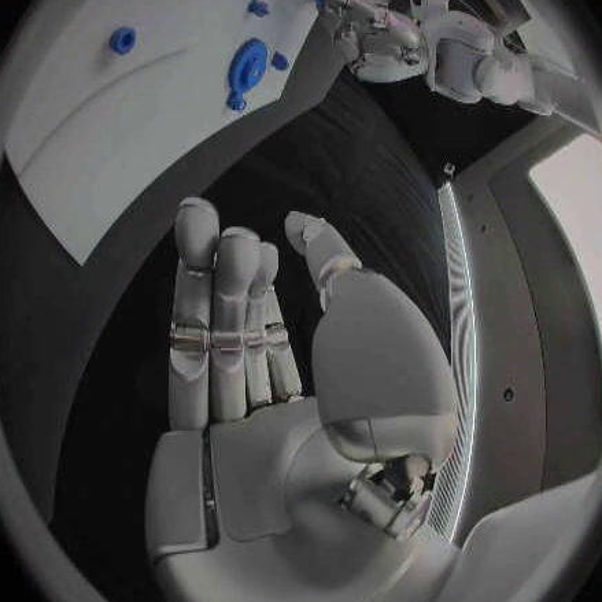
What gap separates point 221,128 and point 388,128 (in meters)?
2.275

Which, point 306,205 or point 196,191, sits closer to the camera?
point 196,191

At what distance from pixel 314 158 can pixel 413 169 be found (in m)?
1.420

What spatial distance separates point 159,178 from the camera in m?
0.158

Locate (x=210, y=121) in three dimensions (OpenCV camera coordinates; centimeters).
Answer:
(-11.2, -17.5, 16.7)

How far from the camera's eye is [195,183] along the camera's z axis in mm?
234

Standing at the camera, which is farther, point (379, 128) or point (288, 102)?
point (379, 128)

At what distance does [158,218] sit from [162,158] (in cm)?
8.3

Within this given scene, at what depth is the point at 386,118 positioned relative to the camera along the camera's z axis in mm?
1646

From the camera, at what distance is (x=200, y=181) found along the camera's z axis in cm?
24.5

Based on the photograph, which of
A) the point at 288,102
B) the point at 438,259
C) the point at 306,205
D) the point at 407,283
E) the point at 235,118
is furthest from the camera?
the point at 438,259

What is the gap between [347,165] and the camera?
1088 mm

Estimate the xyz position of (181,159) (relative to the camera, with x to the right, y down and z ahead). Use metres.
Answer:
(-0.150, -0.140, 0.175)

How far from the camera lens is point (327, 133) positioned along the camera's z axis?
1.080m

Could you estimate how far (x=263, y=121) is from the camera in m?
0.297

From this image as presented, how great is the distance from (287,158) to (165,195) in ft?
2.869

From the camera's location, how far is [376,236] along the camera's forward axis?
3.470 ft

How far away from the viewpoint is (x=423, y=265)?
126.1cm

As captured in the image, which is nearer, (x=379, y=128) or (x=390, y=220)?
(x=390, y=220)

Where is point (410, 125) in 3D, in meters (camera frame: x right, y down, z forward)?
(1.403, -1.781, 1.661)

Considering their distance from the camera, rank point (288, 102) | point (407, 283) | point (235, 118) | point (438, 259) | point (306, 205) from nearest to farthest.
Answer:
1. point (235, 118)
2. point (288, 102)
3. point (306, 205)
4. point (407, 283)
5. point (438, 259)

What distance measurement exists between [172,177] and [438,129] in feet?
8.901

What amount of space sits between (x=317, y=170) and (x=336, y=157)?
0.784ft
